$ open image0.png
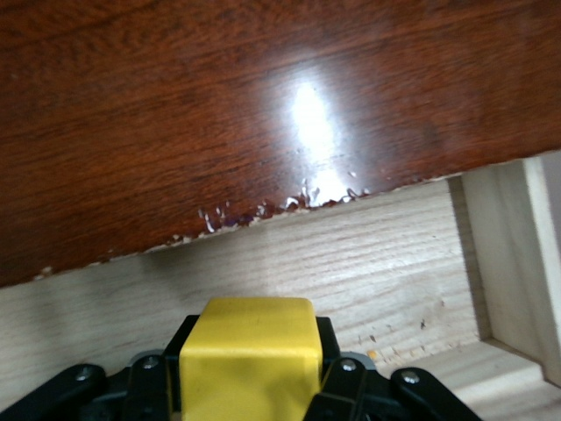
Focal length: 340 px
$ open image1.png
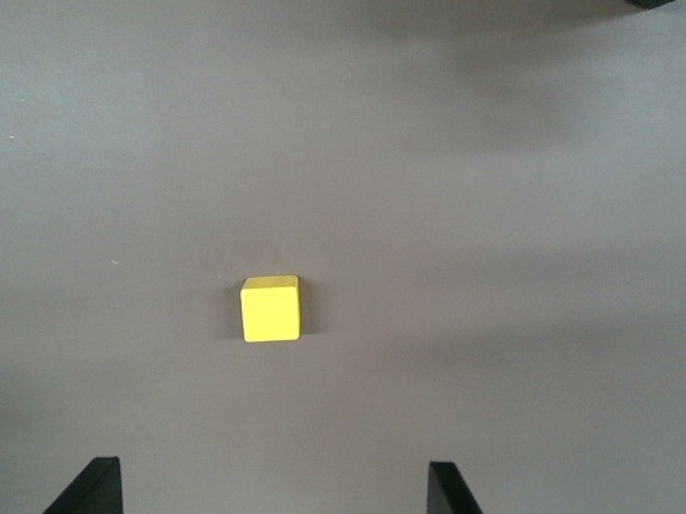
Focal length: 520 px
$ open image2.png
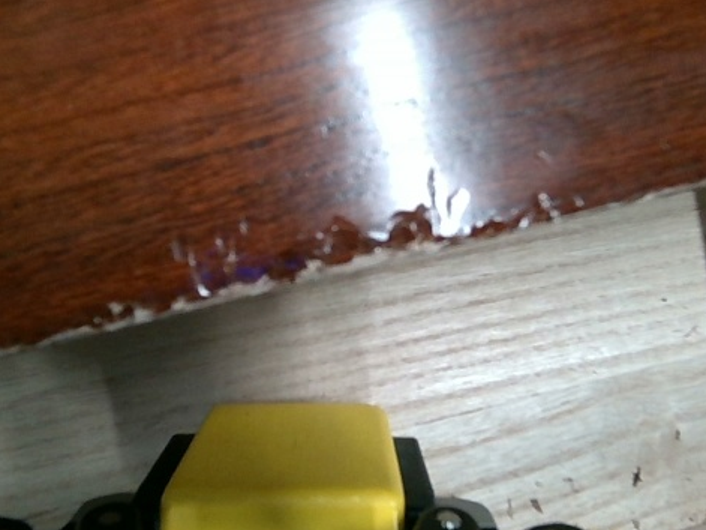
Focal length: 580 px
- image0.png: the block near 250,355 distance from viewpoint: 4.6 in
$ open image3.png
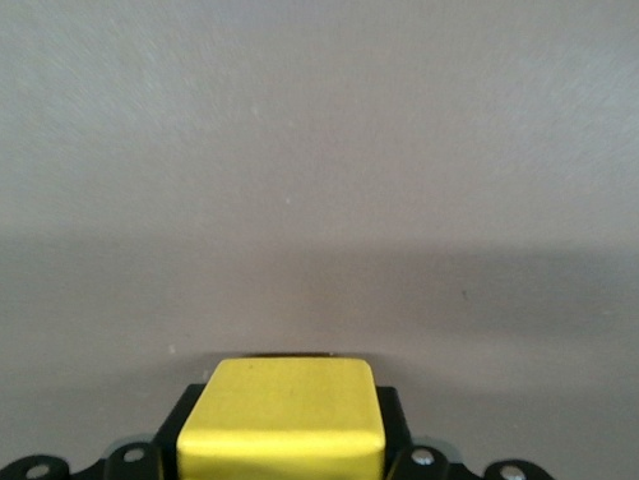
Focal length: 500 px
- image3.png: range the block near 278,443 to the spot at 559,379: 4.5 in
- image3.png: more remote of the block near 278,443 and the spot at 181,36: the spot at 181,36
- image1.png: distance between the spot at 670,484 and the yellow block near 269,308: 19.1 in
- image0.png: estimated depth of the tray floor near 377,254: 8.4 in
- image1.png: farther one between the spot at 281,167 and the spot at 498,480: the spot at 498,480
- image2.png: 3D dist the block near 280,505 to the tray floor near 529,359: 3.8 in
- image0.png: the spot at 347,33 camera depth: 4.9 in
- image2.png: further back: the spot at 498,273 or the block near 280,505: the spot at 498,273
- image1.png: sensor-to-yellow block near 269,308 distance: 18.1 in
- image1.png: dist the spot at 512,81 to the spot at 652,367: 12.8 in
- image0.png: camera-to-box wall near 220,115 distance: 4.7 in
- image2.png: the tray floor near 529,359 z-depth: 7.1 in
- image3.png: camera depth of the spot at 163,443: 4.9 in
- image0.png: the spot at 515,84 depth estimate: 5.1 in
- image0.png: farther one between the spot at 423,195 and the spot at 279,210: the spot at 423,195
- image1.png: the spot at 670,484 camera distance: 22.7 in
